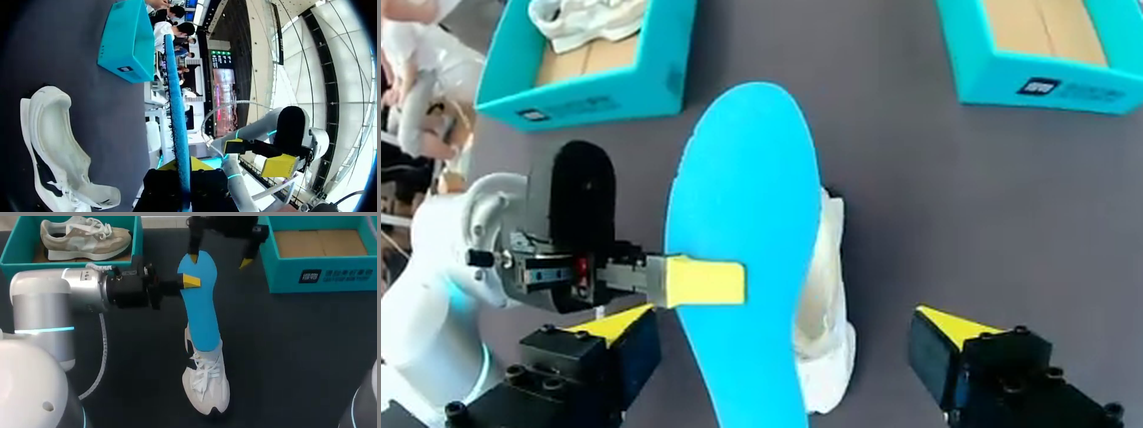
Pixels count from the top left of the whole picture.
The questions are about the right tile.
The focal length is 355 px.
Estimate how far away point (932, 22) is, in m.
0.486
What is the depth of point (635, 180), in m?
0.503
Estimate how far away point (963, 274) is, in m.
0.417
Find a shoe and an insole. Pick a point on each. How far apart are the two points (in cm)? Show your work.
Shoe: pixel (824, 309), depth ≈ 33.8 cm
Insole: pixel (746, 259), depth ≈ 18.3 cm
Offset across the image ≈ 10.4 cm
Depth offset = 33.8 − 18.3 = 15.5 cm
Total distance = √(offset across the image² + depth offset²) = √(10.4² + 15.5²) = 18.7 cm
